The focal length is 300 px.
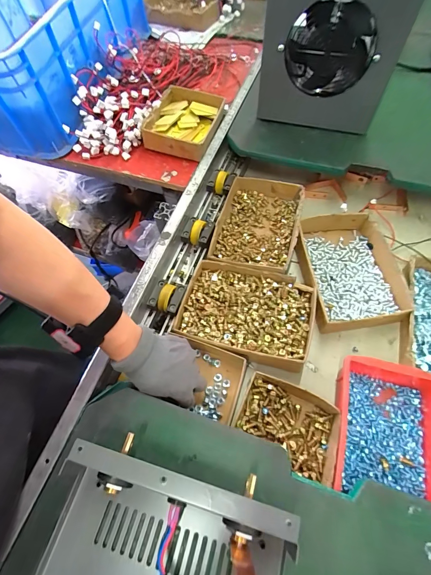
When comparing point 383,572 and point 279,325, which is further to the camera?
point 279,325

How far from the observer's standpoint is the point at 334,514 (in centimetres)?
32.2

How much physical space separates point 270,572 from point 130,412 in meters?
0.222

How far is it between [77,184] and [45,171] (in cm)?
15.3

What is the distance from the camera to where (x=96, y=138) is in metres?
0.639

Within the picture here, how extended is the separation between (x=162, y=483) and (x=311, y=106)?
28.37 inches

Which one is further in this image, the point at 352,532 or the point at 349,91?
the point at 349,91

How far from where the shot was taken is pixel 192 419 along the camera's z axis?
0.379m

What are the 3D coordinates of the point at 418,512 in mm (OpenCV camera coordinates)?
(218, 242, 323)

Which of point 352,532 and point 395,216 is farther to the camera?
point 395,216

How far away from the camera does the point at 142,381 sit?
1.244ft

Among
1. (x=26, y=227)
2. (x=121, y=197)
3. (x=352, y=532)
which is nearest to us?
(x=26, y=227)

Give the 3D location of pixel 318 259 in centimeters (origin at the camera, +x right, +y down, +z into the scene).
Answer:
(19.6, -5.3, 57.4)

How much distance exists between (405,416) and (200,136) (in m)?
0.646

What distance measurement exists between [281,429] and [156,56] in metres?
0.907

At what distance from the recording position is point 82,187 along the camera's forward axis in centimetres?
83.8

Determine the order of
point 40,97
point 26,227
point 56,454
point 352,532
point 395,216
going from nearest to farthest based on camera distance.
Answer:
point 26,227 < point 352,532 < point 56,454 < point 40,97 < point 395,216

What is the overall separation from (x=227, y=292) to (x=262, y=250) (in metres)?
0.123

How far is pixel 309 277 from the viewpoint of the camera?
53.4cm

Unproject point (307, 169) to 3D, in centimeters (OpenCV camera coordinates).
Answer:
(20.1, -25.9, 65.9)

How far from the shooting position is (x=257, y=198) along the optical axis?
0.651m

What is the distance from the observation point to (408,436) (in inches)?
16.71

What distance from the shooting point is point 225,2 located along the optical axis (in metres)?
0.911
